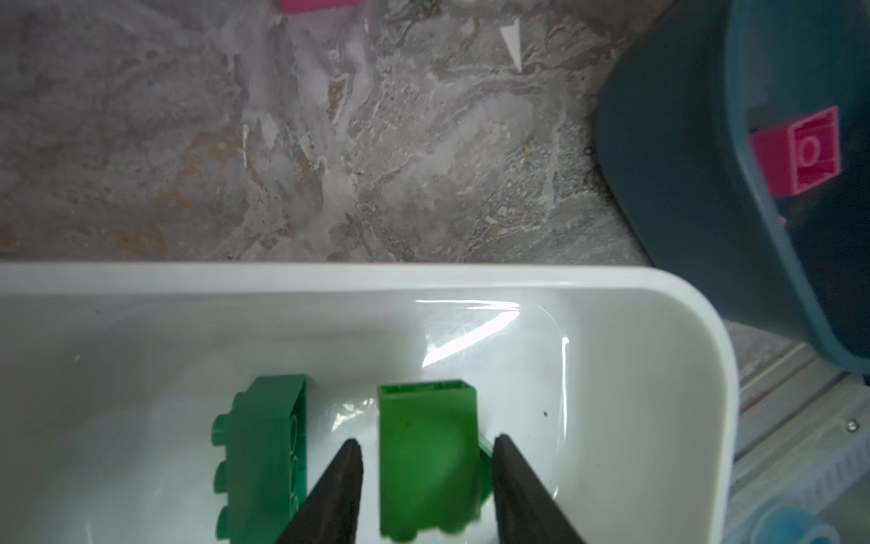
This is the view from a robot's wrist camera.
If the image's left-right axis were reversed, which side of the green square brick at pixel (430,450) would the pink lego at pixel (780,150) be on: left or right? Left
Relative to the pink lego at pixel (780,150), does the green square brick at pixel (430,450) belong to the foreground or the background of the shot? The foreground
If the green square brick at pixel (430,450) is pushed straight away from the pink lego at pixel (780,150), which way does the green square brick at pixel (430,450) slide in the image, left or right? Left
